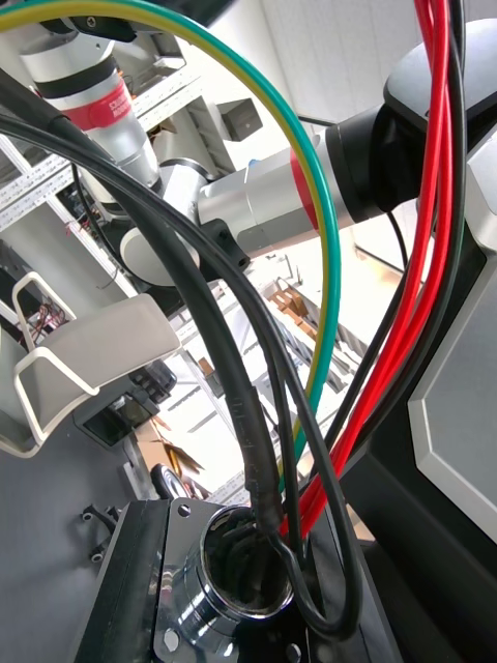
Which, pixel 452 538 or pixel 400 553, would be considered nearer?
pixel 452 538

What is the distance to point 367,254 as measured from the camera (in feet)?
10.581

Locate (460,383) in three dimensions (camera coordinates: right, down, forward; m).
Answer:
(0.086, 0.022, 0.162)

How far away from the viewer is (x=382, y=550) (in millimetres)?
195

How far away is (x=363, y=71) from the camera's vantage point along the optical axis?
2706 mm

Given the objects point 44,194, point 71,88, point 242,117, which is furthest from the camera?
point 242,117

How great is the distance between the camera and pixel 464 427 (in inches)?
6.09

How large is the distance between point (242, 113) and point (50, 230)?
1389 mm

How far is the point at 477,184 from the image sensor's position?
0.578 ft

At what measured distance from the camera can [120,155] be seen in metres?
0.355

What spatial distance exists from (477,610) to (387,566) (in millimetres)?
50

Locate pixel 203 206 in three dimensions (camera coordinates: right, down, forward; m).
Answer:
(-0.040, -0.119, 0.391)

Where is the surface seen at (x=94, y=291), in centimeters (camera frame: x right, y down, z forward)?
(-61.8, -15.8, 166.8)

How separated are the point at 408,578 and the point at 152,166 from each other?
0.369 m

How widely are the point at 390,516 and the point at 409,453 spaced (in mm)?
32

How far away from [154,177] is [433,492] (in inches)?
13.75

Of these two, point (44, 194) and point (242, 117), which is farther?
point (242, 117)

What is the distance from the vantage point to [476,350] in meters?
0.162

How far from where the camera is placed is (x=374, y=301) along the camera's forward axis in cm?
302.2

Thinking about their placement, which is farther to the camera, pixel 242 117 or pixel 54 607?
pixel 242 117

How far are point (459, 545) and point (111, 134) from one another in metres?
0.364

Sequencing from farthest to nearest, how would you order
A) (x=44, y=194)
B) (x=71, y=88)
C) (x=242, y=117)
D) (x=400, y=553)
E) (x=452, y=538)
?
(x=242, y=117) → (x=44, y=194) → (x=71, y=88) → (x=400, y=553) → (x=452, y=538)

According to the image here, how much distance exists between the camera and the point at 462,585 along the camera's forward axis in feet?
0.485
